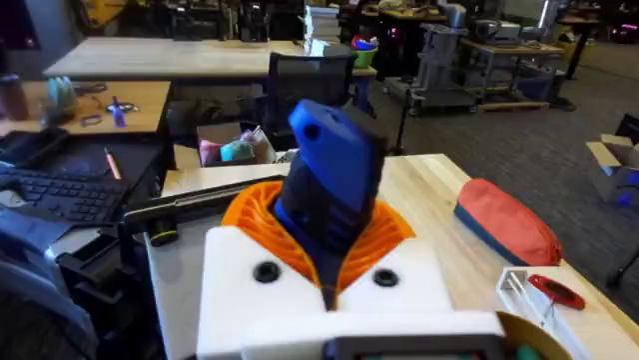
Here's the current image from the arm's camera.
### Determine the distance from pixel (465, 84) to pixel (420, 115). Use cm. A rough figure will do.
91

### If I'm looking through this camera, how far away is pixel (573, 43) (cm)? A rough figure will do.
530

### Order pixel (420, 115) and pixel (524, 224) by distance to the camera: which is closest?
pixel (524, 224)

